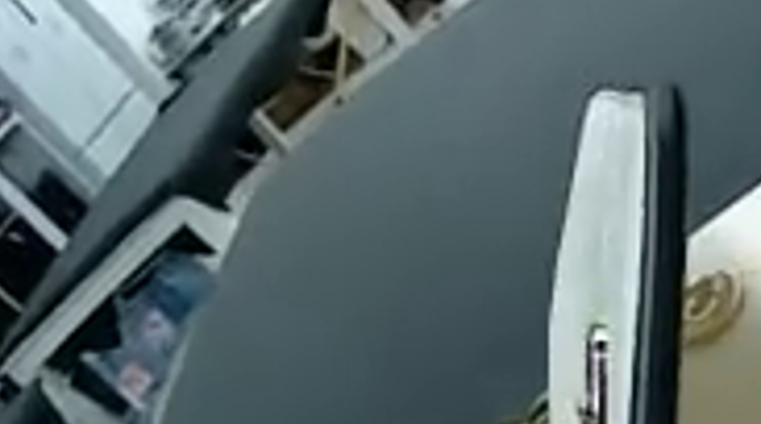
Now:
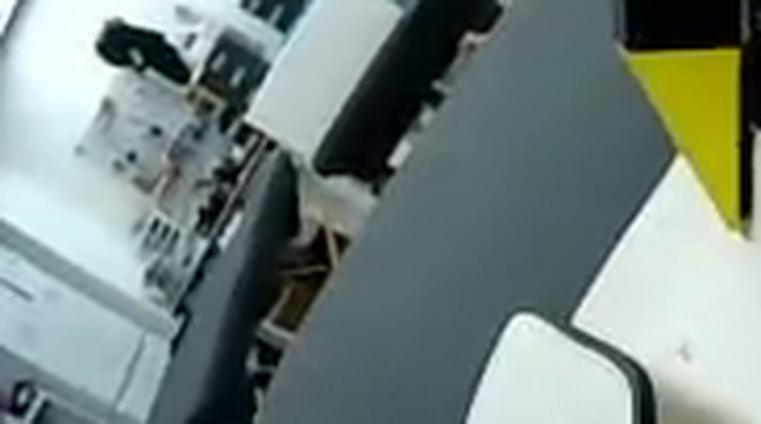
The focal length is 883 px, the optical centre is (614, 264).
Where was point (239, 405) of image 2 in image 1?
[214, 183]
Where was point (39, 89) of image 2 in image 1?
out of view
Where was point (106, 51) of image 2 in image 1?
out of view
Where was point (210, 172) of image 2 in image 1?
out of view
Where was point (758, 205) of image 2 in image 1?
out of view
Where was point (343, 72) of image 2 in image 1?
out of view
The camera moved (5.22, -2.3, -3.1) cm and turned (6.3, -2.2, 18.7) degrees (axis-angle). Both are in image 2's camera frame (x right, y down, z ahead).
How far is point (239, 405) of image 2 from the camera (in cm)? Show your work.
Match in image 1: (214, 183)
Lens distortion: too large to triangulate
Depth ≈ 145.6 cm
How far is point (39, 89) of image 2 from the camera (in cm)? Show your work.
Match in image 1: out of view, so can't triangulate
Depth ≈ 508.0 cm
